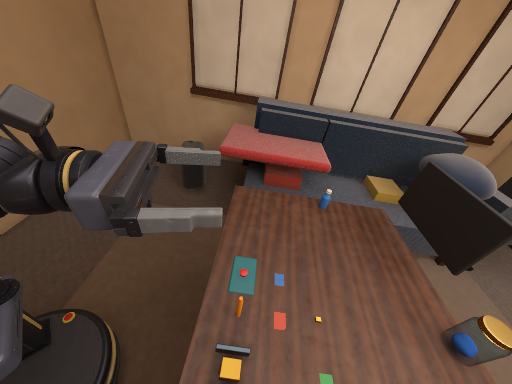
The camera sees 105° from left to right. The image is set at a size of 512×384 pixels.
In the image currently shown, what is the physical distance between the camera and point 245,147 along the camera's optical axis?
1622mm

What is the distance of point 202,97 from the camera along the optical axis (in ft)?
7.85

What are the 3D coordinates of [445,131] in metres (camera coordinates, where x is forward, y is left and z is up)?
(1.996, -1.935, 0.618)

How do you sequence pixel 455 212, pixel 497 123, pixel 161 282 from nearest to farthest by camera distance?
pixel 455 212 → pixel 161 282 → pixel 497 123

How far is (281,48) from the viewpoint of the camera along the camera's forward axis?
6.653 feet

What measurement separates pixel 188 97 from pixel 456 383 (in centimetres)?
287.2

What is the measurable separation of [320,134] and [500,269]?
2.28 meters

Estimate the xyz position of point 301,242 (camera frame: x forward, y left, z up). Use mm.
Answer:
(844, -196, -218)

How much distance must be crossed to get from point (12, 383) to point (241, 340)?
3.370 ft

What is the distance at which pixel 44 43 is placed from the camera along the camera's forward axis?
1.59 m

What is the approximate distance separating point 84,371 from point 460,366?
54.33 inches

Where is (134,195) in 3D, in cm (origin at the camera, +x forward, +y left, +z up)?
(20.3, 12.6, -0.4)

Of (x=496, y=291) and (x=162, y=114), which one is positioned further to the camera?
(x=162, y=114)

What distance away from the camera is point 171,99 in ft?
7.99

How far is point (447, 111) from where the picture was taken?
7.399 feet

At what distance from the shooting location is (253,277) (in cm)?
68.5

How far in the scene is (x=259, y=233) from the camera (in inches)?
33.47

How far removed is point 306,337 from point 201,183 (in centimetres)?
188.9

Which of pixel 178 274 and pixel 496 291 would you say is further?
pixel 496 291

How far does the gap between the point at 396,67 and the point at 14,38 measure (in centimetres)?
327.5

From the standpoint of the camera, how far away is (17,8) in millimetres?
1396

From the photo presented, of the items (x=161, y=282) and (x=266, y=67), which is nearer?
(x=161, y=282)

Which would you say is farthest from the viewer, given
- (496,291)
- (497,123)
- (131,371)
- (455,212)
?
(497,123)
